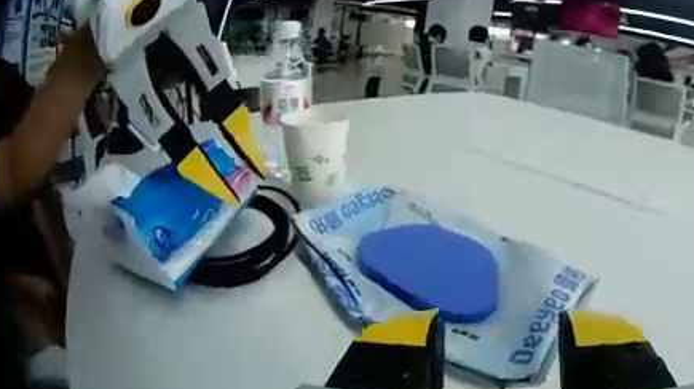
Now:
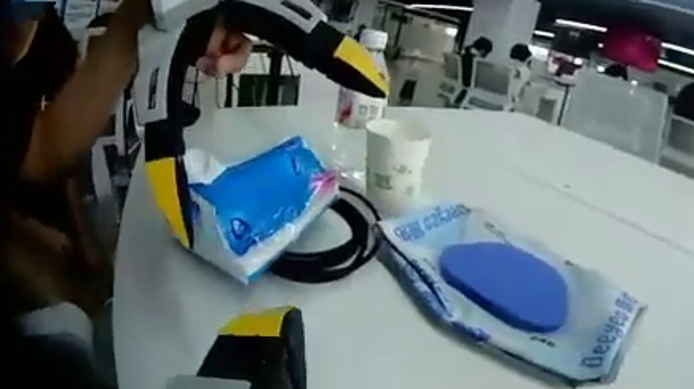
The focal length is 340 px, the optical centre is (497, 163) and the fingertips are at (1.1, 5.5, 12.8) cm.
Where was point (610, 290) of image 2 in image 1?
[549, 266]
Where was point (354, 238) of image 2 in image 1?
[276, 234]
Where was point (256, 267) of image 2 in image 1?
[179, 272]
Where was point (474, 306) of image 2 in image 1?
[391, 299]
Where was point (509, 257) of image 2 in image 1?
[435, 239]
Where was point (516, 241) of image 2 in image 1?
[442, 220]
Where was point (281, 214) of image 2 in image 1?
[199, 217]
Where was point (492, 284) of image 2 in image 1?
[410, 272]
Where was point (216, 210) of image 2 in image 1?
[135, 221]
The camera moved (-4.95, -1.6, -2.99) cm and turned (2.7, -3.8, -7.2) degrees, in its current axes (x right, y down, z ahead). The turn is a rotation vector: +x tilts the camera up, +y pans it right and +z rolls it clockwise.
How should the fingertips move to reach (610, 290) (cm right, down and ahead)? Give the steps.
Same point in image 1: (549, 266)
Lens distortion: too large to triangulate
Estimated depth ≈ 24.6 cm
Right of the camera ≈ 9.0 cm
Down from the camera ≈ 10.2 cm
From the fingertips = (right, down, depth) − fingertips = (9.0, 10.2, 24.6) − (1.1, 5.5, 12.8) = (7.9, 4.7, 11.8) cm
Between the fingers? no
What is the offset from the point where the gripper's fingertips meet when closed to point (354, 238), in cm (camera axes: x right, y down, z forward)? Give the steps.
Same point in image 1: (276, 234)
Lens distortion: too large to triangulate
Estimated depth ≈ 26.4 cm
Right of the camera ≈ -12.0 cm
Down from the camera ≈ 6.4 cm
From the fingertips = (right, down, depth) − fingertips = (-12.0, 6.4, 26.4) − (1.1, 5.5, 12.8) = (-13.1, 0.9, 13.6) cm
Between the fingers? no
